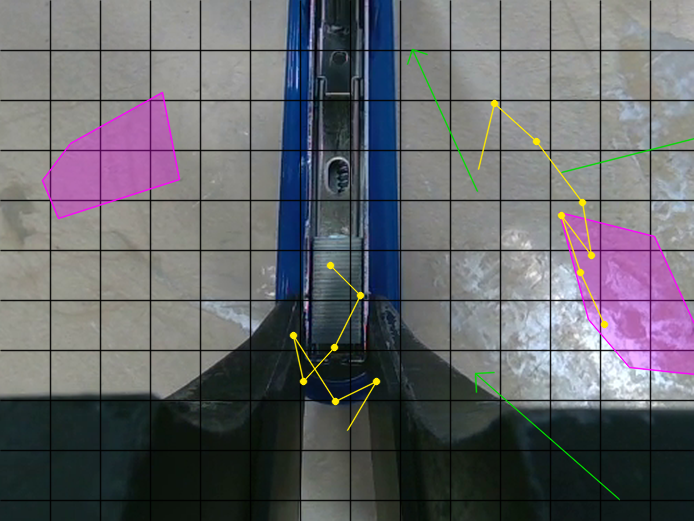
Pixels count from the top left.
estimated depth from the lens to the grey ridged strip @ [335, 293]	0.134 metres.
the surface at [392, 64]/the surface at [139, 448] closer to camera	The surface at [139, 448].
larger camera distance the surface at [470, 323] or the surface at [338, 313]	The surface at [470, 323].
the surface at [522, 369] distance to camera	0.158 metres.
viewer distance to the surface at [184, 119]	0.184 metres.
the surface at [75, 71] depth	0.193 metres.
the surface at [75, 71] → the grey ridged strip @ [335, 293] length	0.137 metres.
